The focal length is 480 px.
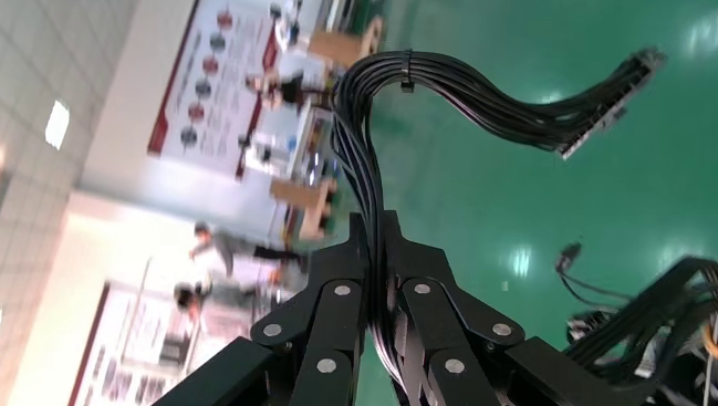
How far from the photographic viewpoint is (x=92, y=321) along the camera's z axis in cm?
515.0

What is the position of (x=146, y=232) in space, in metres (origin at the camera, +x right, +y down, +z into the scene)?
(-2.415, 0.341, 5.395)

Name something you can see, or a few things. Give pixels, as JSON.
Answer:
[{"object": "black cables", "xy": [453, 87]}]

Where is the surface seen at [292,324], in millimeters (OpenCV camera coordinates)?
(-15, 28, 110)

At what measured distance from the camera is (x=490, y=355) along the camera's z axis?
107 millimetres

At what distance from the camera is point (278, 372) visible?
101 mm

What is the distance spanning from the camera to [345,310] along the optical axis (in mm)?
115

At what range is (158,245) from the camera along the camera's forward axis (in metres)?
5.431

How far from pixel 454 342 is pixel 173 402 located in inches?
2.26

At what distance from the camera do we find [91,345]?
5.112 metres

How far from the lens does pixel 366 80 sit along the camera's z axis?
15.9 centimetres

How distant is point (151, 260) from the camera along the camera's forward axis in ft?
17.664
